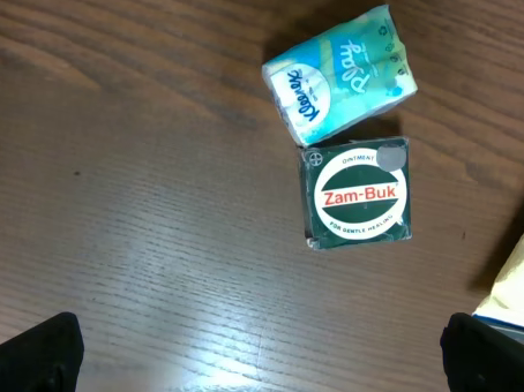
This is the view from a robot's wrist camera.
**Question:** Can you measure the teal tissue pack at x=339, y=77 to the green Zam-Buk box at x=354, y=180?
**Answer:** about 0.059 meters

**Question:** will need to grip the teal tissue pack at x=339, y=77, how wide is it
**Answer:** about 0.050 meters

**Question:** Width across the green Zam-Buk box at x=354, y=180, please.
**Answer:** about 0.063 meters

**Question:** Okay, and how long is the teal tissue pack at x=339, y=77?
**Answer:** about 0.076 meters

